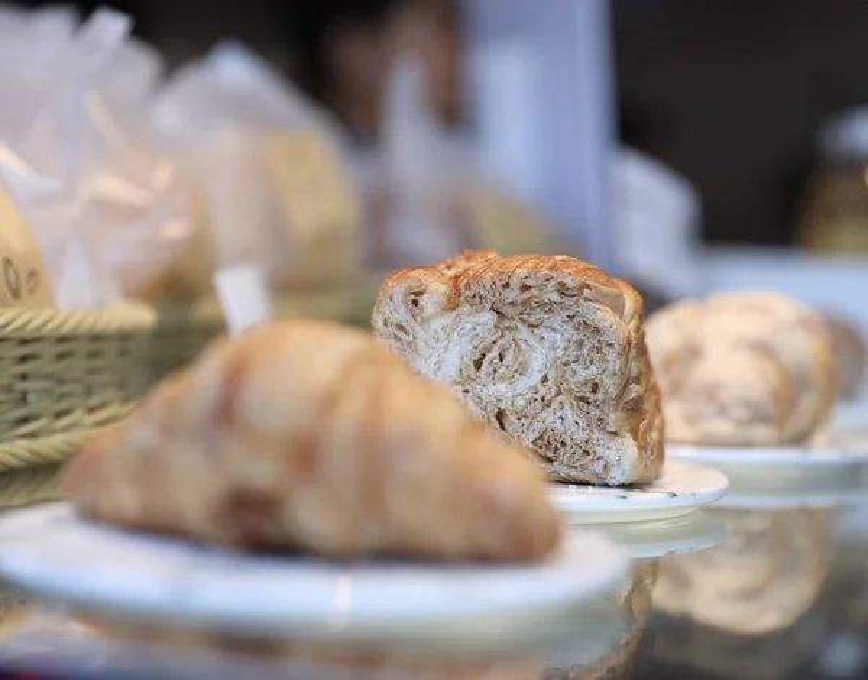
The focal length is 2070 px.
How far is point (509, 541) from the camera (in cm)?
69.8
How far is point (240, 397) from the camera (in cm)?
69.7
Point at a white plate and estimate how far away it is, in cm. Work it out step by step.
Position in the image: (643, 498)
Opposite edges: (559, 508), (728, 483)
Size in pixels = sqrt((728 - 559)^2 + (508 - 483)^2) = 171 px
Physical size ≈ 7.0 cm
Distance from the camera = focal length * physical size / size in pixels = 2070 * 7.0 / 171 = 84.7 cm
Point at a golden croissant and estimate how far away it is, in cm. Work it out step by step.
Position in the image: (316, 456)
Opposite edges: (94, 439), (541, 482)
Size in pixels = sqrt((541 - 94)^2 + (482 - 439)^2) = 449 px
Physical size ≈ 15.1 cm
Distance from the camera = focal length * physical size / size in pixels = 2070 * 15.1 / 449 = 69.6 cm
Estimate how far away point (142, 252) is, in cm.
109.6
